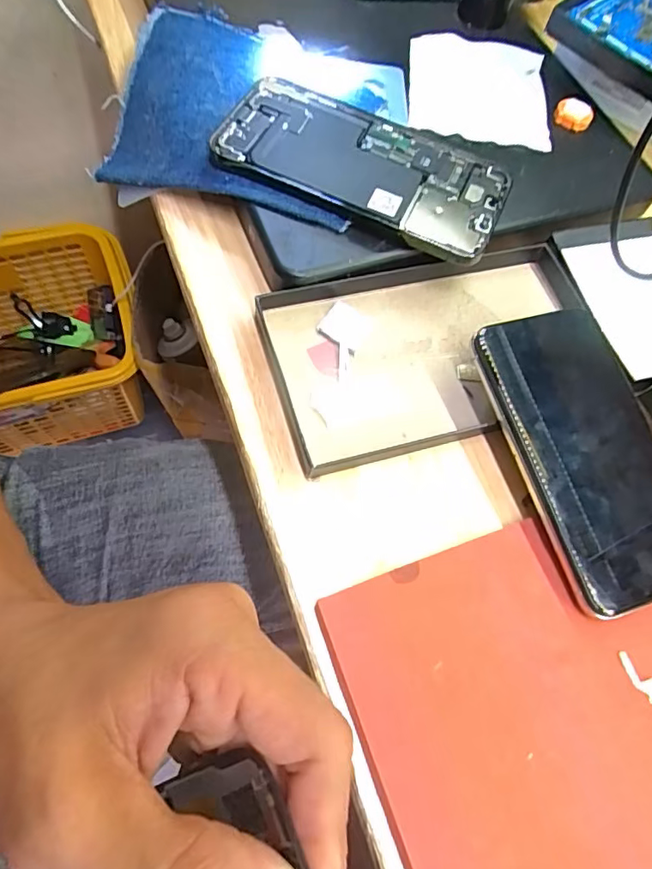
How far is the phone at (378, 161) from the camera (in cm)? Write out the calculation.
Edge pixels: (231, 111), (495, 224)
Actual size parallel to the image plane ≈ 15.9 cm
Size in the image = √((495 − 231)² + (224 − 111)²) = 287 px
Focal length ≈ 530 px
Distance from the camera = focal length × actual size ÷ size in the image = 530 × 15.9 ÷ 287 = 29.4 cm
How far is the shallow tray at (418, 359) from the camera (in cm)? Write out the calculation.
Edge pixels: (275, 386), (580, 304)
Actual size parallel to the image plane ≈ 16.7 cm
Size in the image = √((580 − 275)² + (386 − 304)²) = 316 px
Distance from the camera = focal length × actual size ÷ size in the image = 530 × 16.7 ÷ 316 = 28.0 cm
